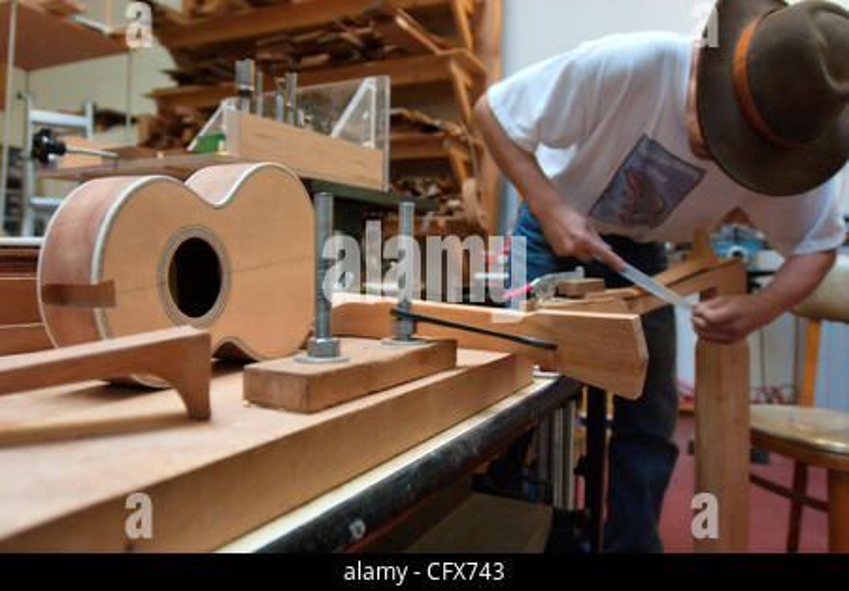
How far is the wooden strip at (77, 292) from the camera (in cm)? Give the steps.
Opposite edges: (41, 298), (115, 294)
Physical size across the line of sight ≈ 7.0 cm
Apparent size = √((115 − 41)² + (298 − 294)²) = 74 px
Focal length ≈ 590 px
Depth = focal length × physical size / apparent size = 590 × 7.0 / 74 = 55.8 cm
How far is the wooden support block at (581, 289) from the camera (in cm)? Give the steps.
Opposite edges: (557, 292), (605, 285)
Physical size across the line of sight ≈ 7.4 cm
Apparent size = √((605 − 557)² + (292 − 285)²) = 49 px
Depth = focal length × physical size / apparent size = 590 × 7.4 / 49 = 89.1 cm
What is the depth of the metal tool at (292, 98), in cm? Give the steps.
Opposite edges: (291, 72), (291, 124)
Physical size across the line of sight ≈ 15.3 cm
Apparent size = 124 − 72 = 52 px
Depth = focal length × physical size / apparent size = 590 × 15.3 / 52 = 173.6 cm
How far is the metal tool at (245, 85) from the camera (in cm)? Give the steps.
Opposite edges: (245, 59), (245, 112)
Physical size across the line of sight ≈ 14.2 cm
Apparent size = 112 − 59 = 53 px
Depth = focal length × physical size / apparent size = 590 × 14.2 / 53 = 158.1 cm
